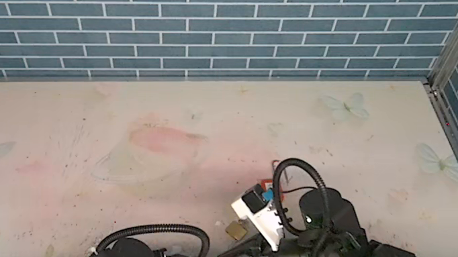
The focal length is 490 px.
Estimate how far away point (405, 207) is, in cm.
101.8
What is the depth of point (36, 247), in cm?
95.1
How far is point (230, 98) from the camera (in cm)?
121.1
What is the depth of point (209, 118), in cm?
116.0
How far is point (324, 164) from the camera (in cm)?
108.1
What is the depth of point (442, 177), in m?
1.067
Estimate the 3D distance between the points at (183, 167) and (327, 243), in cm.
47.1
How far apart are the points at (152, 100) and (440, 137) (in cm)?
67.7
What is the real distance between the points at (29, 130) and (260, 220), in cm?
64.0
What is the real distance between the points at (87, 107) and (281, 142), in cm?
46.2
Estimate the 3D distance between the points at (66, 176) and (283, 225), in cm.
52.3
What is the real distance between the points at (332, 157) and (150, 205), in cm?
41.8
